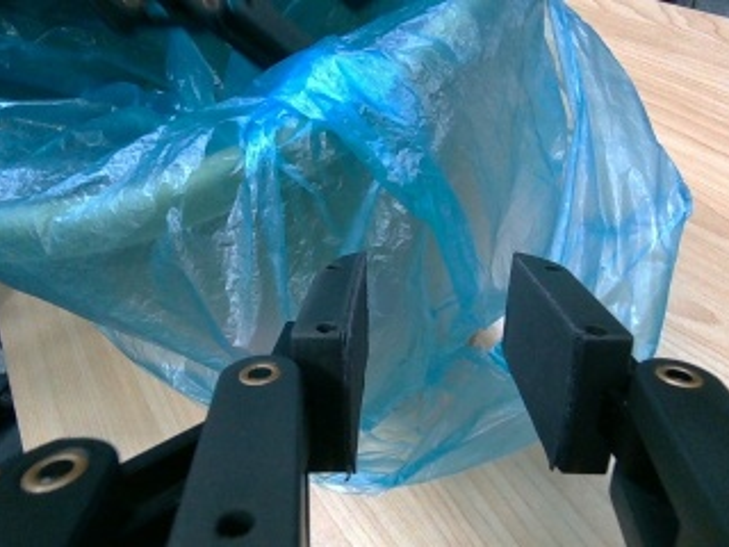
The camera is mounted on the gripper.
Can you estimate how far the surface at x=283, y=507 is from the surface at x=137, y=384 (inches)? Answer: approx. 12.3 inches
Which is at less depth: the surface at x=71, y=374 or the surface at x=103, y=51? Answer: the surface at x=103, y=51
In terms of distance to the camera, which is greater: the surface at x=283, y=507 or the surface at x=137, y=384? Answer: the surface at x=137, y=384
